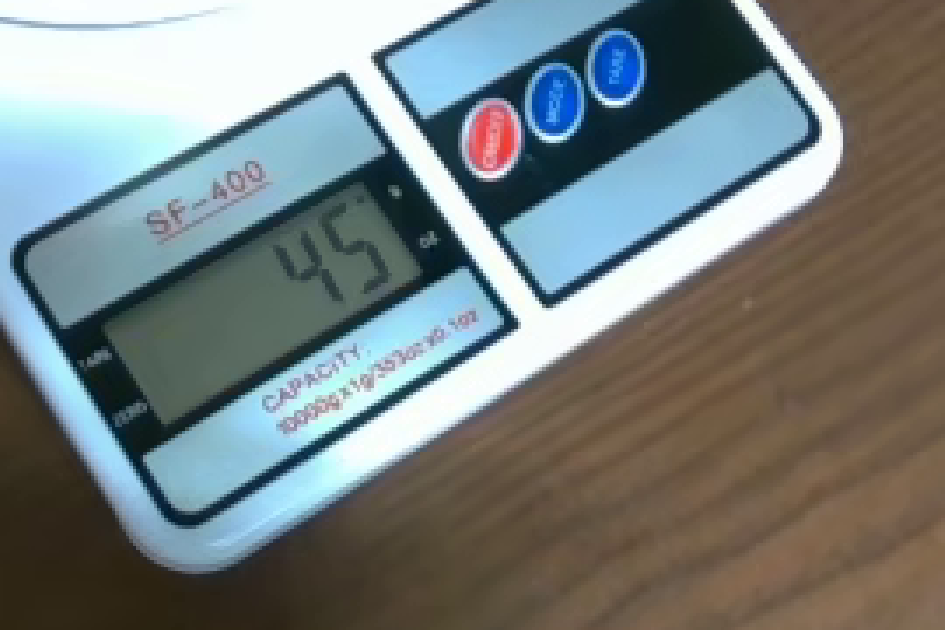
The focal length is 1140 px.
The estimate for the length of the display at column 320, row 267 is 51 millimetres.
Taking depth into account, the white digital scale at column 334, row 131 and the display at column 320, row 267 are 25 millimetres apart.
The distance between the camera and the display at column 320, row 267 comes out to 191 millimetres.
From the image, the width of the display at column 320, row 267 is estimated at 19 millimetres.
